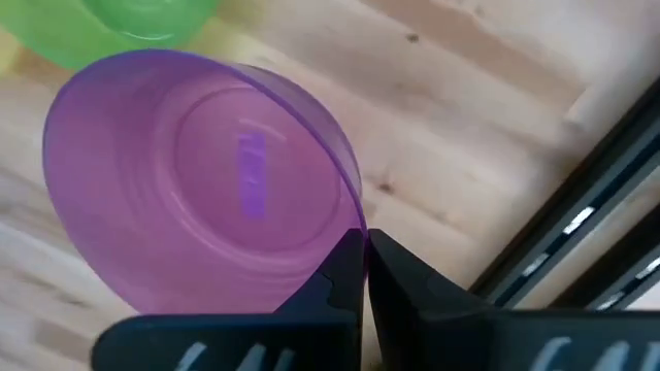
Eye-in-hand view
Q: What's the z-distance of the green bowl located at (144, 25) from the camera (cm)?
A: Maybe 19.7 centimetres.
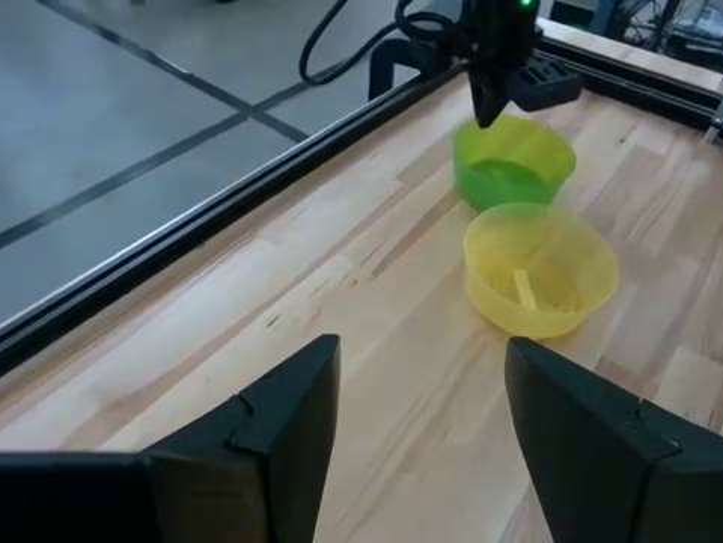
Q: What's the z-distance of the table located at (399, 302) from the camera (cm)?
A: Maybe 39.3 centimetres.
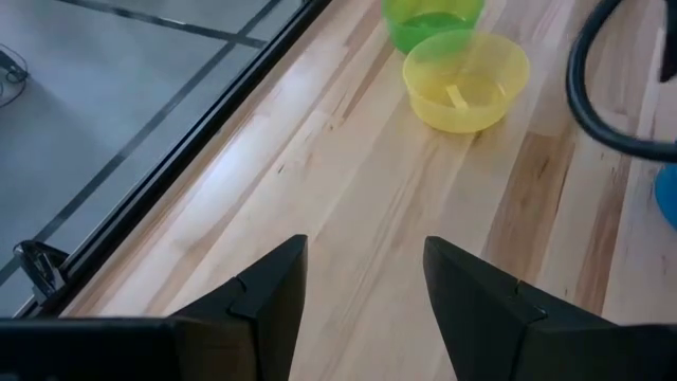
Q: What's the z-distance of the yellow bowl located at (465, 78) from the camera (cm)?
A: Maybe 38.0 centimetres.
